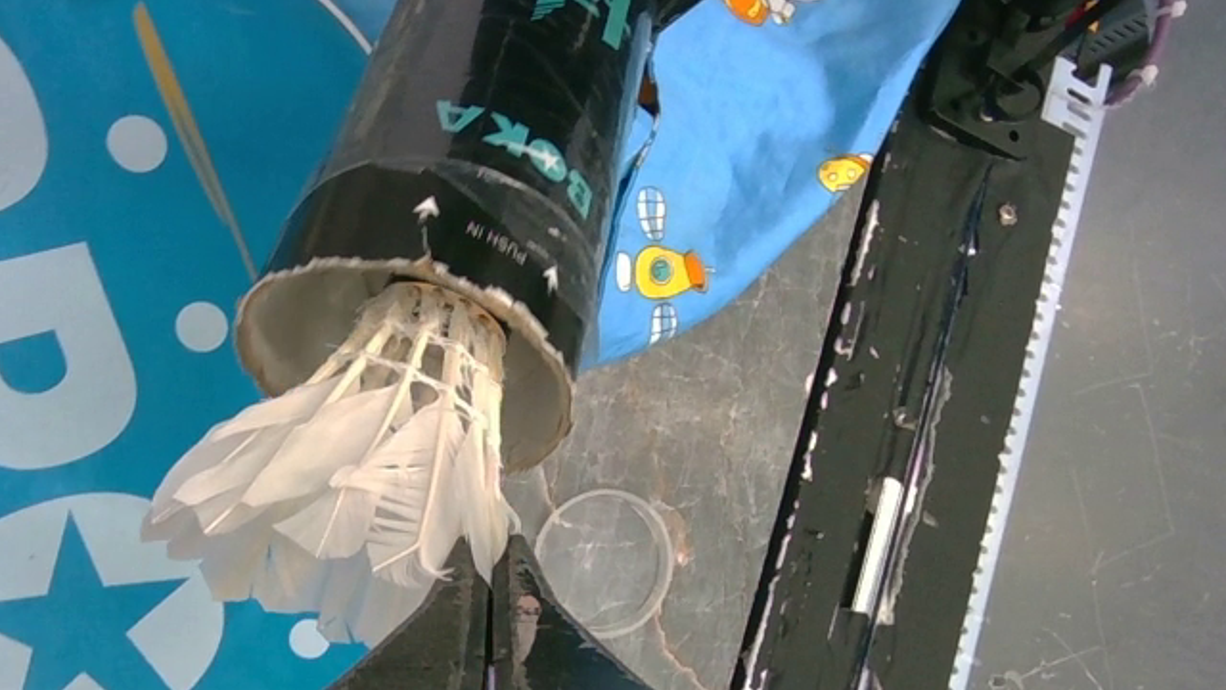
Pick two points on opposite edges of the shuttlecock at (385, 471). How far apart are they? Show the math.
Real span ≈ 5.8 cm
Edges: (229, 601), (502, 375)
Span in pixels = sqrt((502 - 229)^2 + (601 - 375)^2) = 354 px
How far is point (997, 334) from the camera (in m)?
0.44
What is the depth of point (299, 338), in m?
0.16
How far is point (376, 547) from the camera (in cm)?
12.3
